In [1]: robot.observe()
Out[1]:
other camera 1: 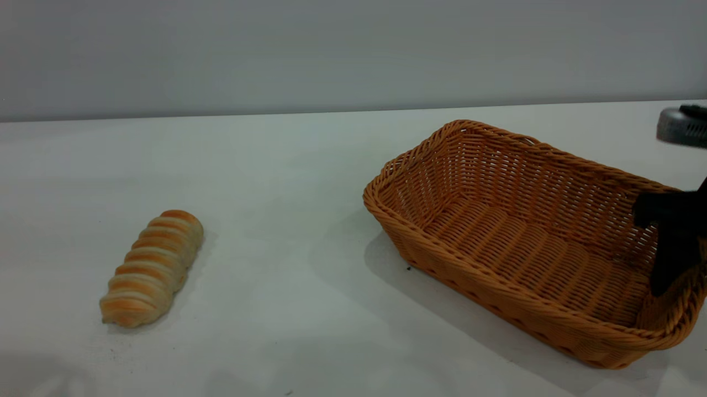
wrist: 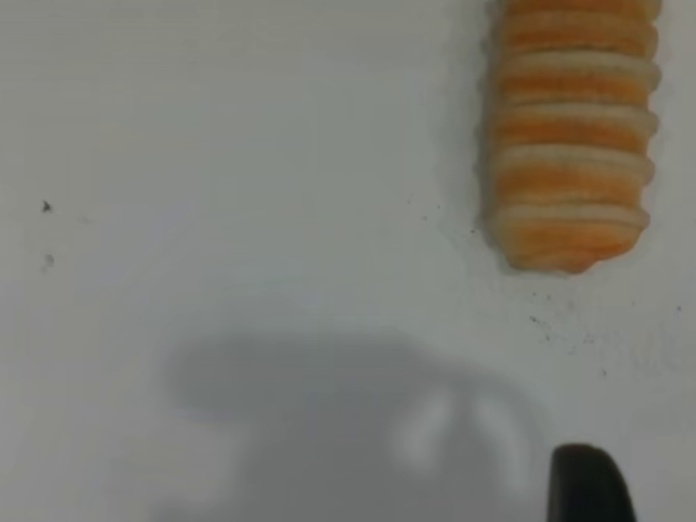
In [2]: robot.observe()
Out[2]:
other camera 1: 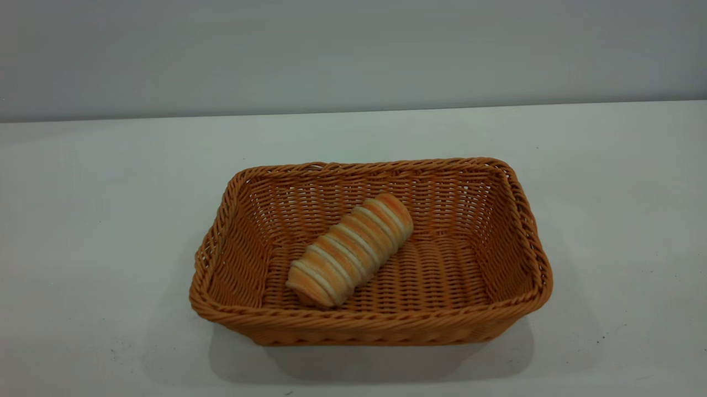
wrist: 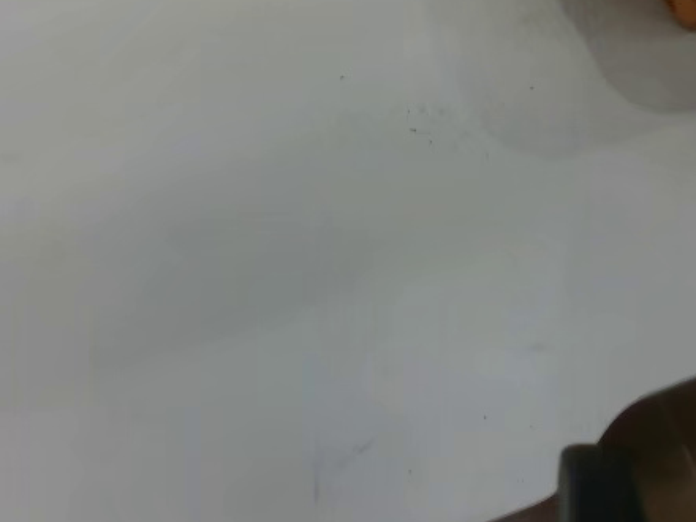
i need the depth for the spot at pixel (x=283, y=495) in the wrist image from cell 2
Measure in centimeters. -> 37.0
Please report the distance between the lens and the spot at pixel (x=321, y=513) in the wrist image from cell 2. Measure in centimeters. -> 36.7
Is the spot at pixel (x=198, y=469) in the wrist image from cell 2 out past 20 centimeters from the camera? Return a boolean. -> true
